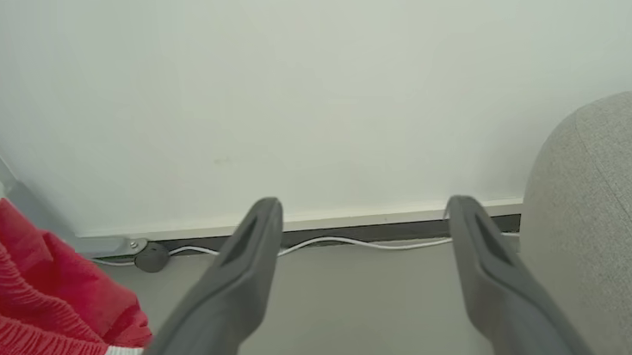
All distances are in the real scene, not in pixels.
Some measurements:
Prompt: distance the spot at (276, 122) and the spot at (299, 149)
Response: 2.1 inches.

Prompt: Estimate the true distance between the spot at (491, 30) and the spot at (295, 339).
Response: 19.1 inches.

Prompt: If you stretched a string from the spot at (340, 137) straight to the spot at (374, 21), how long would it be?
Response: 6.9 inches.

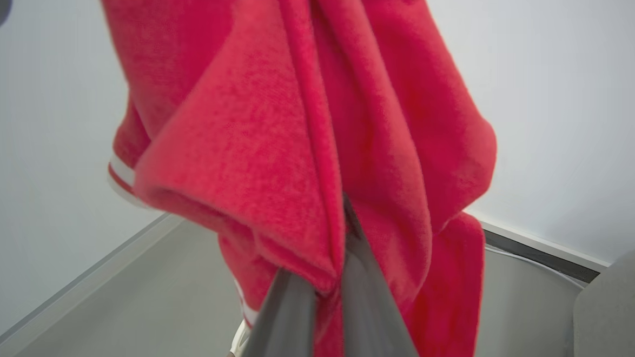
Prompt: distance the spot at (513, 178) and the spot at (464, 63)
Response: 8.9 inches.

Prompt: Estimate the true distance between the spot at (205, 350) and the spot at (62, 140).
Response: 14.6 inches.

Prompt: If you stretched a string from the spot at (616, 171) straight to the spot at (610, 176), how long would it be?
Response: 0.4 inches.

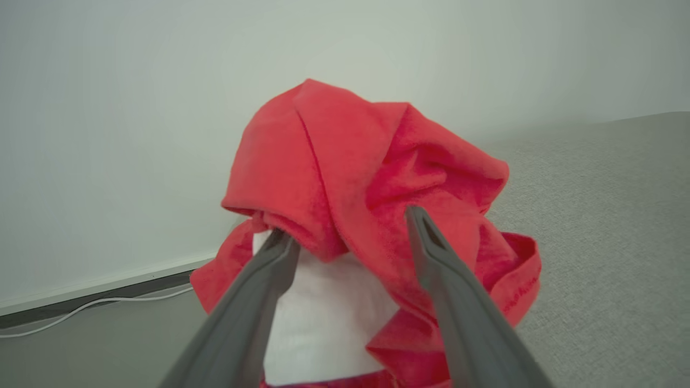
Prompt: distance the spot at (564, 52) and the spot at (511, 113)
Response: 4.8 inches.

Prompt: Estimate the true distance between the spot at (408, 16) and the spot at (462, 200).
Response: 12.8 inches.

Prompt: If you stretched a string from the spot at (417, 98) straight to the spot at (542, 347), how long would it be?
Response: 14.8 inches.

